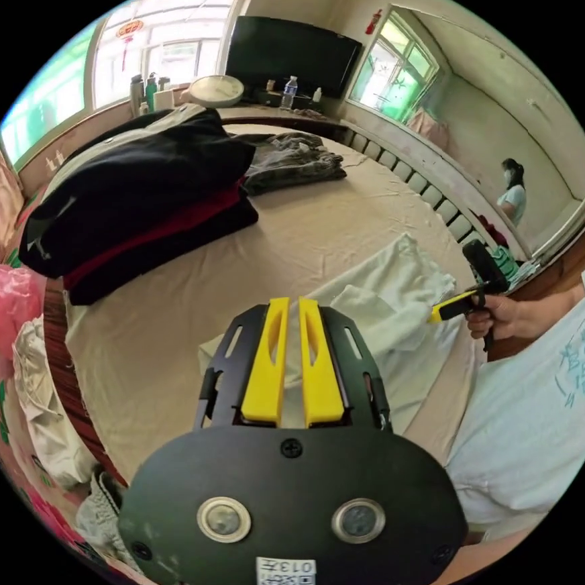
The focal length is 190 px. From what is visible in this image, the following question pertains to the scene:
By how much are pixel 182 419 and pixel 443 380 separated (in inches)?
19.03

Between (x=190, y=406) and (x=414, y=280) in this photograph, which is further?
(x=414, y=280)

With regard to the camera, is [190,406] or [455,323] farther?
[455,323]

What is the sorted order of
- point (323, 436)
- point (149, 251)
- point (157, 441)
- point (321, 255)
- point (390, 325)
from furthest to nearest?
point (321, 255)
point (390, 325)
point (149, 251)
point (157, 441)
point (323, 436)

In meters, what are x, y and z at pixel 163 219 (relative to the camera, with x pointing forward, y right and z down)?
(0.231, -0.191, -0.110)

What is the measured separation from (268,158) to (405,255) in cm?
44.6

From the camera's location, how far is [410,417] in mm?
244

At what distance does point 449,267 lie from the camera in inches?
20.17

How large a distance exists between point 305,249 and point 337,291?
0.346 feet

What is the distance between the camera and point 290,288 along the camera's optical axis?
31.4 cm

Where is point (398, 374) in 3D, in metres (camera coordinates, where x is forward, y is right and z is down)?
(0.276, 0.183, 0.139)

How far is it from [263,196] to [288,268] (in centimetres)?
21.7

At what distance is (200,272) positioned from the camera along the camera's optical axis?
0.287m

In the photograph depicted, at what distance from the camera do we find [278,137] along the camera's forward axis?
1.615 feet

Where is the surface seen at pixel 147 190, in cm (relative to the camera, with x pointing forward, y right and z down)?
(18.1, -18.6, -13.4)

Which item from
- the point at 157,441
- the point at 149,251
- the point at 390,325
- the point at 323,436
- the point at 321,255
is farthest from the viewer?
the point at 321,255

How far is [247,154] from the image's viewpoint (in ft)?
0.742

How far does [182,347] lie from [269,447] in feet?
0.777

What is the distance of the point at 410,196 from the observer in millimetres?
710

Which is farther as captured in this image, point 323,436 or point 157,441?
point 157,441

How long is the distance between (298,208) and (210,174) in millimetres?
245

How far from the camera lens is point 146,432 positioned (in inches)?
6.20

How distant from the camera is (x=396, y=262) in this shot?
0.413m
